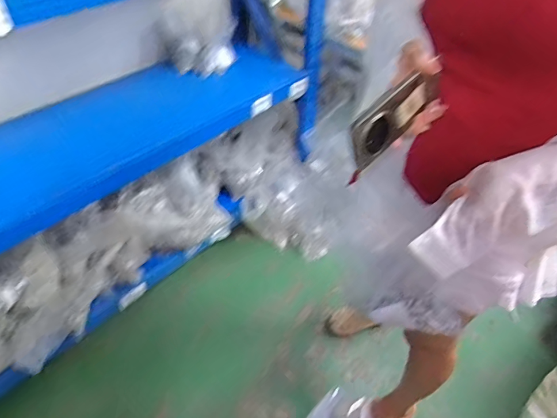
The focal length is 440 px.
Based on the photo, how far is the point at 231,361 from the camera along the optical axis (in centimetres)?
140.7

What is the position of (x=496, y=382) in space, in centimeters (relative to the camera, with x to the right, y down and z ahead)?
(71.2, 56.8, 140.3)

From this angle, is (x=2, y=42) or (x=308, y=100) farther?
(x=308, y=100)

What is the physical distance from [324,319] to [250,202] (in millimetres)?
559

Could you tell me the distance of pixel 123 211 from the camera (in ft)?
4.89

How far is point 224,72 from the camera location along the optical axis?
1.64m

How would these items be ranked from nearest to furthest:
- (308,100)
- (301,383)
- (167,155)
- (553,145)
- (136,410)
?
(553,145) → (136,410) → (301,383) → (167,155) → (308,100)

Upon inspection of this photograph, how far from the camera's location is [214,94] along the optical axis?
1.67 m

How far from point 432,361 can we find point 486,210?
590 millimetres

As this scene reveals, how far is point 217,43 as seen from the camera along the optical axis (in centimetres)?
159.8

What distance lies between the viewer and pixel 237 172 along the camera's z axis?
1.80 m

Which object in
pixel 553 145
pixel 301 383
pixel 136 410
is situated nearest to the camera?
pixel 553 145

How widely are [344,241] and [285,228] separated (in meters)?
0.24

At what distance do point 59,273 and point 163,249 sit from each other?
330 mm

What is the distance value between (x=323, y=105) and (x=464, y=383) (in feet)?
4.46

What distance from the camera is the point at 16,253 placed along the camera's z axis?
127.0 centimetres

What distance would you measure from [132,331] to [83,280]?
0.21 metres

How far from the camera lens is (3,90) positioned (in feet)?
4.14

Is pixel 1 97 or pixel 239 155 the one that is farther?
pixel 239 155

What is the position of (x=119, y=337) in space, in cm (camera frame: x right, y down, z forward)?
(-48.1, 39.0, 139.2)

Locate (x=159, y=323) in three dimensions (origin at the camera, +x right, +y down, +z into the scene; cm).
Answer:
(-37.1, 36.0, 142.6)

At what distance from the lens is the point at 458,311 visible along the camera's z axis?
2.478 feet

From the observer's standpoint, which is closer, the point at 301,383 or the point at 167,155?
the point at 301,383
